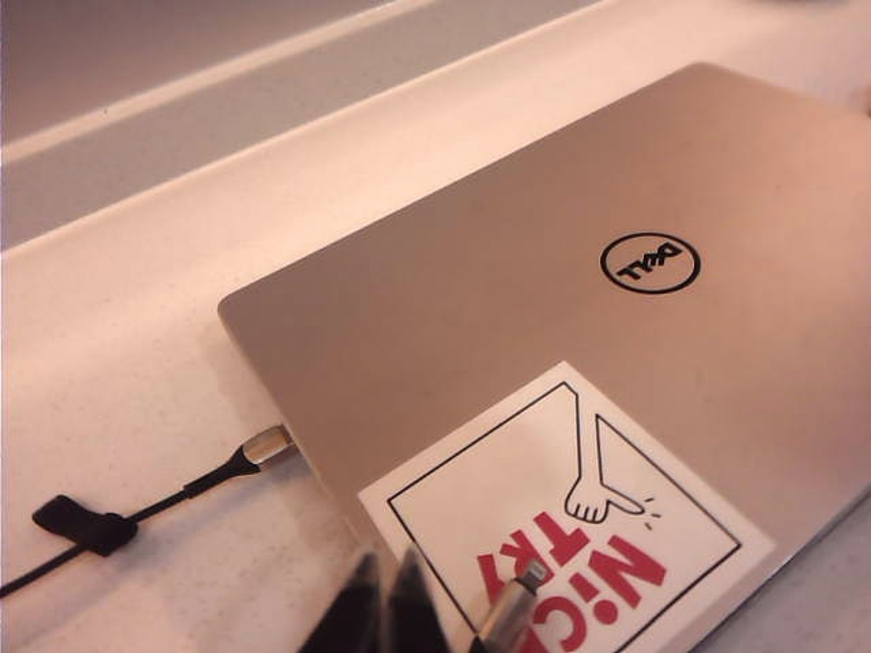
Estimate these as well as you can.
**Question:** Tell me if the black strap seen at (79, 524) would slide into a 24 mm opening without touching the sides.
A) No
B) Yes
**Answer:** B

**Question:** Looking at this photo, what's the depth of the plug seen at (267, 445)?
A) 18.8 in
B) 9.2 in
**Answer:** B

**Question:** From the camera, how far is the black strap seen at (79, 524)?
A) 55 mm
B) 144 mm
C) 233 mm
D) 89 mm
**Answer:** C

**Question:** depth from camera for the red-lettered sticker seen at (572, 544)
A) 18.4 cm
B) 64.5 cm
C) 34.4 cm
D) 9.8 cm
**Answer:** A

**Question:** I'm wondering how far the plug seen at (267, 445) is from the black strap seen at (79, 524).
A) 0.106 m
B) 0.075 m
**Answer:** B

